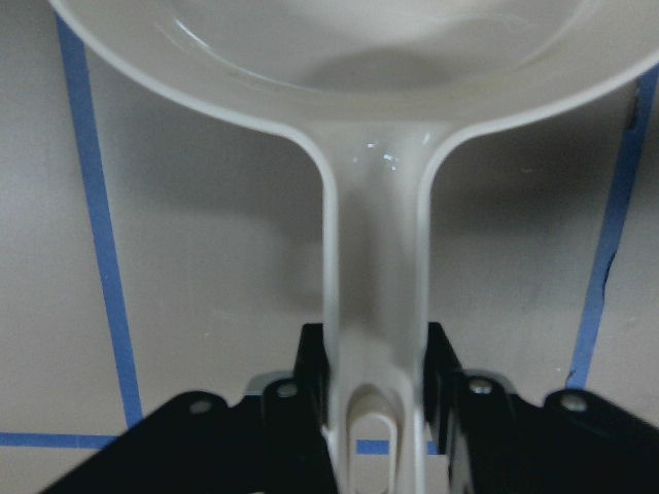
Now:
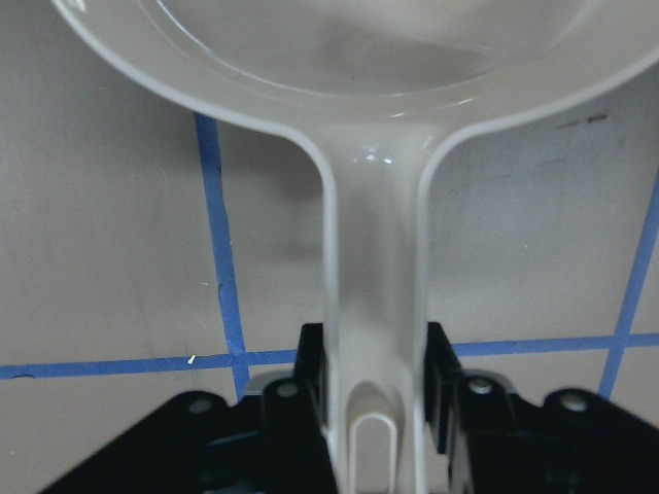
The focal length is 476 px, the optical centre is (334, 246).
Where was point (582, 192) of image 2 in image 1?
out of view
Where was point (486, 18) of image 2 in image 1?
out of view
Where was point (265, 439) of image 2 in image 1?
on the gripper
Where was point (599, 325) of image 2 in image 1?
out of view
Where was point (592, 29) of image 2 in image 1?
out of view
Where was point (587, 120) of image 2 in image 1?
out of view
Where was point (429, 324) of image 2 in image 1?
on the gripper
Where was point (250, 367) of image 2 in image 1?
hidden
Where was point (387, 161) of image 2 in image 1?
moved
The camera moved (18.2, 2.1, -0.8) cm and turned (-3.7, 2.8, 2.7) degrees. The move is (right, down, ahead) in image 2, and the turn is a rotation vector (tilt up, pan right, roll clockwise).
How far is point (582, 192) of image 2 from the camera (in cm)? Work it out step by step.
In image 1: out of view, so can't triangulate
Depth by eye ≈ 25.1 cm
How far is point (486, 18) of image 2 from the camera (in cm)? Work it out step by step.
In image 1: out of view, so can't triangulate
Depth by eye ≈ 17.6 cm
